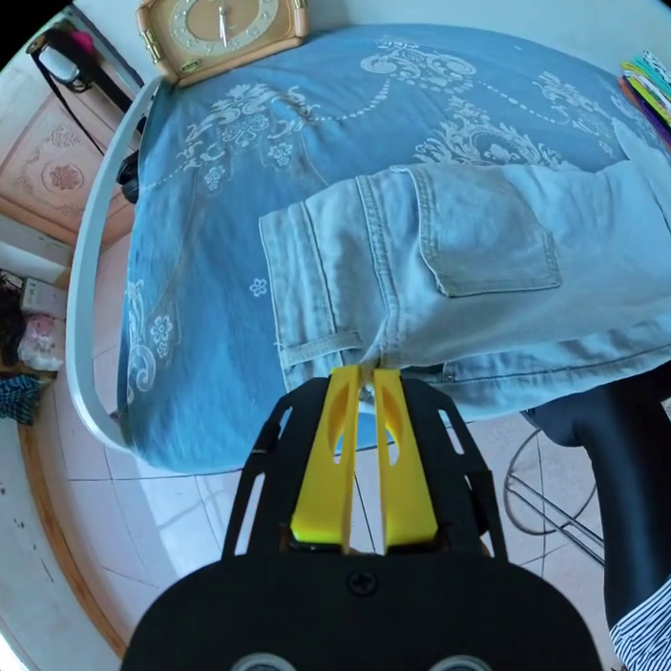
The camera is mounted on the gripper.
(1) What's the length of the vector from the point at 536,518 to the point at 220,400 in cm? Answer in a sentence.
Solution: The segment joining the point at 536,518 and the point at 220,400 has a length of 119.9 cm.
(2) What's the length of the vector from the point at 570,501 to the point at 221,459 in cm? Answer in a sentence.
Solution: The segment joining the point at 570,501 and the point at 221,459 has a length of 127.9 cm.
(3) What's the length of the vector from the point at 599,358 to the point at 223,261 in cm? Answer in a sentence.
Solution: The segment joining the point at 599,358 and the point at 223,261 has a length of 55.3 cm.
